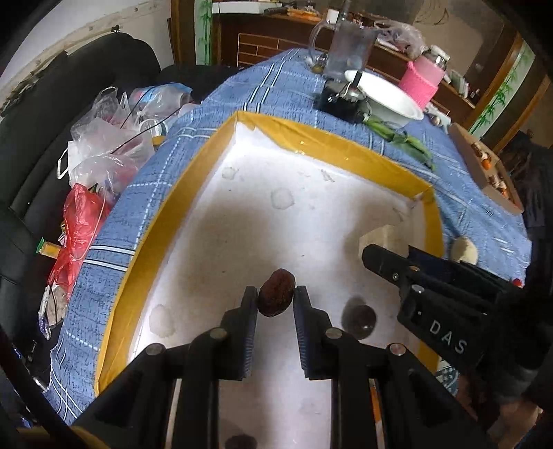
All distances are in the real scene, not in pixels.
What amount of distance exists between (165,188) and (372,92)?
367 mm

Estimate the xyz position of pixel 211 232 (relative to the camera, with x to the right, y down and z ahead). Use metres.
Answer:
(-0.051, -0.004, 0.169)

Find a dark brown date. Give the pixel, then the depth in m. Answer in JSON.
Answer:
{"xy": [277, 297], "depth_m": 0.113}

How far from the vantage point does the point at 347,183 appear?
212 mm

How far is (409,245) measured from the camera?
0.15 m

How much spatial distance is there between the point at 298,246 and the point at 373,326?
0.291 ft

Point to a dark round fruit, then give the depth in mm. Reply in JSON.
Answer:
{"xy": [359, 318], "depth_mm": 138}

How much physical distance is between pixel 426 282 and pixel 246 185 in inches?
6.45

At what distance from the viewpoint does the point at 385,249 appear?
0.428ft

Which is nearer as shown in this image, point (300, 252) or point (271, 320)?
point (271, 320)

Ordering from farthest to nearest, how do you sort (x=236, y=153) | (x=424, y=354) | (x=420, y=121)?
1. (x=420, y=121)
2. (x=236, y=153)
3. (x=424, y=354)

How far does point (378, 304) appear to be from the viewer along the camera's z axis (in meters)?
0.16

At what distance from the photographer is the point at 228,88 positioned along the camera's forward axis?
9.92 inches

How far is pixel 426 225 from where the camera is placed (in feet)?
0.60

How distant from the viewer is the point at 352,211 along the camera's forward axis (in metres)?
0.20

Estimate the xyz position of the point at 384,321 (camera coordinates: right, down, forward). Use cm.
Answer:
(9.5, 7.3, 15.7)

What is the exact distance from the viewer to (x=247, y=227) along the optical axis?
17.5 centimetres

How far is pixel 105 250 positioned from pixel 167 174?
9.1cm

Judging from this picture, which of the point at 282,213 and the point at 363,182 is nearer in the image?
the point at 282,213
